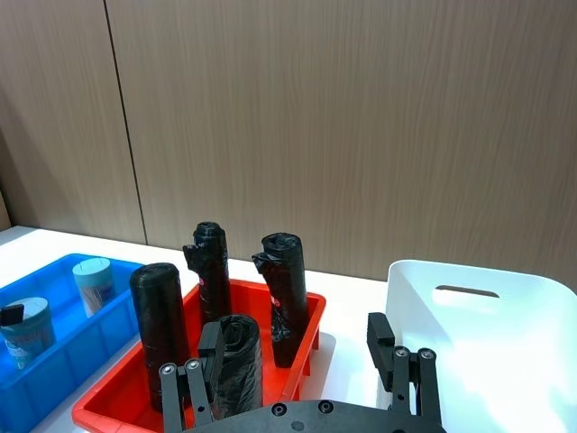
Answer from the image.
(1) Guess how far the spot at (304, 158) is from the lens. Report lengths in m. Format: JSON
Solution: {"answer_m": 0.596}
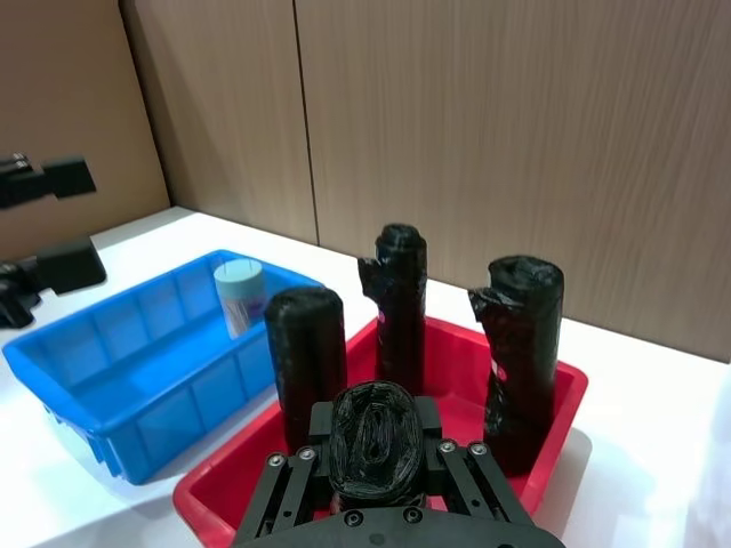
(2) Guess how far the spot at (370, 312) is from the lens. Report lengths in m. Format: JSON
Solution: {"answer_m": 0.550}
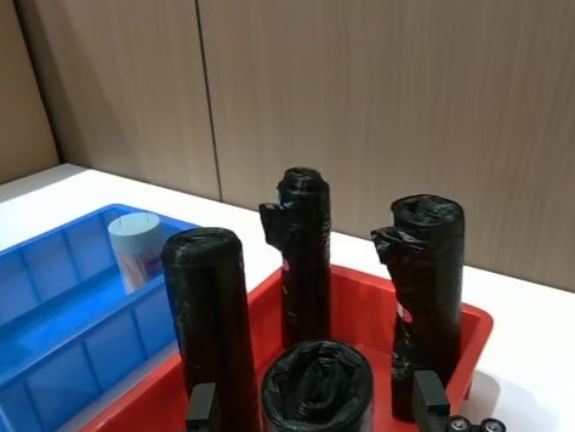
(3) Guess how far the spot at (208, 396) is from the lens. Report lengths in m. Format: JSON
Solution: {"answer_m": 0.150}
